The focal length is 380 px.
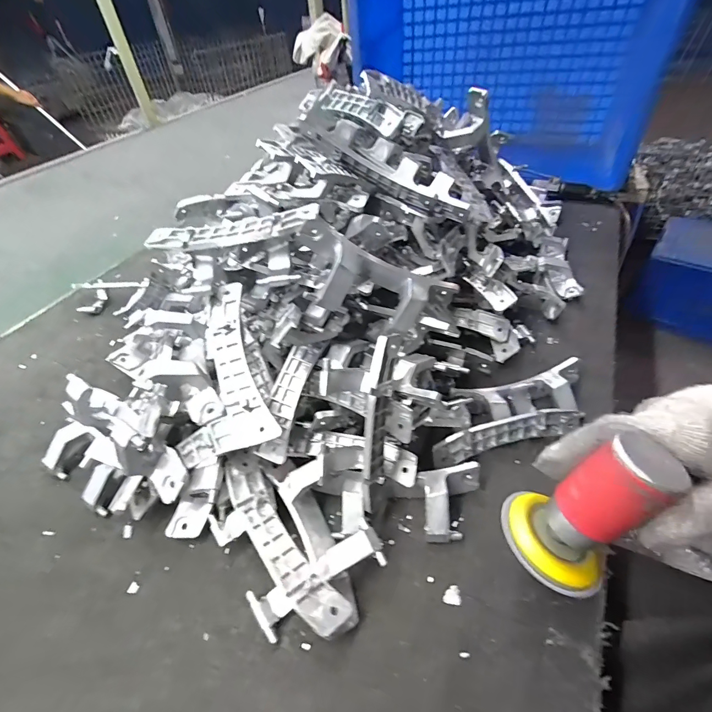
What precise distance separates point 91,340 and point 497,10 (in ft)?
3.501

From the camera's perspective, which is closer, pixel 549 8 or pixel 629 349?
pixel 549 8

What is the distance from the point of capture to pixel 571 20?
837 mm

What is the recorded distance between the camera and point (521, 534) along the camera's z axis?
10.42 inches

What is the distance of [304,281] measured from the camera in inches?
12.99

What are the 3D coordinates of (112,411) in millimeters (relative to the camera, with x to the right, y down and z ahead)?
(-232, 53, 359)

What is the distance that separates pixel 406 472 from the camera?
0.338 m

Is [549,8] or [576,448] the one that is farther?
[549,8]

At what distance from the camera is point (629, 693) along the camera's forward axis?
0.311m

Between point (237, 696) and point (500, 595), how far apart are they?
20.5 centimetres

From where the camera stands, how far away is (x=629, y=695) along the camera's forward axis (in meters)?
0.311

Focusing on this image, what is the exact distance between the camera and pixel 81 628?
297 millimetres

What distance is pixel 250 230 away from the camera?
0.310 meters

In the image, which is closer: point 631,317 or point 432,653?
point 432,653

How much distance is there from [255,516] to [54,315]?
52.7 centimetres

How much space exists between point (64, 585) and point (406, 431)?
0.320 meters

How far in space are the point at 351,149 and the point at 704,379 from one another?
6.427ft

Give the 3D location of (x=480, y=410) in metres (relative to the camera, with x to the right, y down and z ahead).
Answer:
(0.136, 0.060, 0.414)

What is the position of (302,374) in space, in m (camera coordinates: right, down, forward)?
(-0.050, 0.017, 0.352)

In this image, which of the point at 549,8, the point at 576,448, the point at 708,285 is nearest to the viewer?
the point at 576,448

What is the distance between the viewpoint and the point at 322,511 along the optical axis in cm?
34.2

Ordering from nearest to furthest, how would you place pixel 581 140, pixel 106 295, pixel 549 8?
pixel 106 295 < pixel 549 8 < pixel 581 140

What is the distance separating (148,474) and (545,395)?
1.327ft
